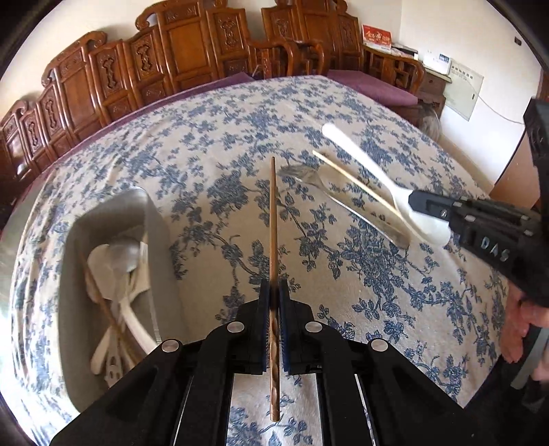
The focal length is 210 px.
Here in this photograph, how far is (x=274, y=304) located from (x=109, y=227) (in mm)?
220

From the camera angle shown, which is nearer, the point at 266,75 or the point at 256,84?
the point at 256,84

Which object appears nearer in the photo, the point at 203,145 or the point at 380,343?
the point at 380,343

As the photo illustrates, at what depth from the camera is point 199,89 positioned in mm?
847

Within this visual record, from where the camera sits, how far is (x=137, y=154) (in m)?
0.318

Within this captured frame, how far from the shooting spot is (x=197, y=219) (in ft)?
0.725

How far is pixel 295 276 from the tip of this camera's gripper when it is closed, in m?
0.054

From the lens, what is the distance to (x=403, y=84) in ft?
2.791

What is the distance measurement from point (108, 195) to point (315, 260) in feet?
1.054

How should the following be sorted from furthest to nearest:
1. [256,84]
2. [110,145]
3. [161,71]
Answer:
[161,71] > [256,84] > [110,145]

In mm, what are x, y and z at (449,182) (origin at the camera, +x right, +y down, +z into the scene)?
(286, -83, 249)

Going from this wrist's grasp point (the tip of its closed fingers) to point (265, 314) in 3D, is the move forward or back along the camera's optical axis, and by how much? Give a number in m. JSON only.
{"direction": "back", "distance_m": 0.041}

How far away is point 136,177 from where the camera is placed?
272mm

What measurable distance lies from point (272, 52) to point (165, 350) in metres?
0.980

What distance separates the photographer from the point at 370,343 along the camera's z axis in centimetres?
6.7

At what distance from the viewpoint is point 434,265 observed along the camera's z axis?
0.176 metres

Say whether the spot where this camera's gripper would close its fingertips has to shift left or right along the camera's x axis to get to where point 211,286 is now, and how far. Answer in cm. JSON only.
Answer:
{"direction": "left", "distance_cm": 5.6}

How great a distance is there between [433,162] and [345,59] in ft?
4.253

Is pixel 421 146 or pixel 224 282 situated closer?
pixel 224 282

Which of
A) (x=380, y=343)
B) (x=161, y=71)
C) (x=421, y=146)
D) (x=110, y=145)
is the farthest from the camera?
(x=161, y=71)

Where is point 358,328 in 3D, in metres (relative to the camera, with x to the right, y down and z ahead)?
(0.069, 0.078, 0.151)

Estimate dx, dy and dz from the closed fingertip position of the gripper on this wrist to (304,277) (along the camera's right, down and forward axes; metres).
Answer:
(0.027, 0.004, 0.049)

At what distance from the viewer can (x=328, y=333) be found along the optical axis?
75 mm

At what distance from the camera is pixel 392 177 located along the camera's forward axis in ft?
0.822

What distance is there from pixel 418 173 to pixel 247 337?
32.1 cm

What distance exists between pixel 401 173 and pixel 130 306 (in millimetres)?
362

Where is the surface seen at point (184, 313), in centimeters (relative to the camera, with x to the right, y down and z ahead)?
(-7.8, 6.9, 16.3)
